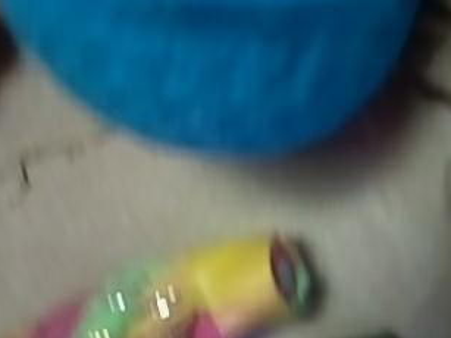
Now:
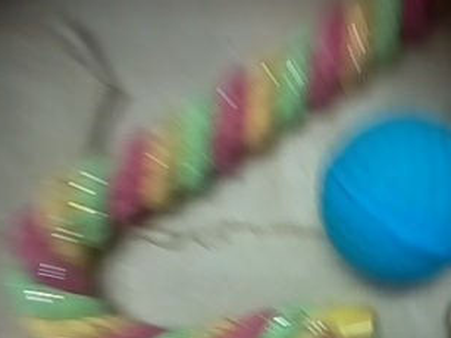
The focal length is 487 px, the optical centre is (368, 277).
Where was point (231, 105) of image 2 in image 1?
out of view
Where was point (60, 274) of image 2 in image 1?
out of view
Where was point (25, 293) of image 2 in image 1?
out of view
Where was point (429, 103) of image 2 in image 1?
out of view
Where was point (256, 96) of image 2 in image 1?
out of view
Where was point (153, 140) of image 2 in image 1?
out of view
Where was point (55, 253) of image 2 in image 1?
out of view
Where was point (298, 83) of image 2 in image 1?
out of view
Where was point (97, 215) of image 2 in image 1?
out of view
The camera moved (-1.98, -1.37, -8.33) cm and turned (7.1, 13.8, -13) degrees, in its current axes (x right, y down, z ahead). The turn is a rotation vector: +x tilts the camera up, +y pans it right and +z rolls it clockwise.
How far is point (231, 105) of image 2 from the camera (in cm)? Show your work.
In image 1: out of view, so can't triangulate
Estimated depth ≈ 12.4 cm
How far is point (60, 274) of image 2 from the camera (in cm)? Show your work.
In image 1: out of view, so can't triangulate
Estimated depth ≈ 11.7 cm
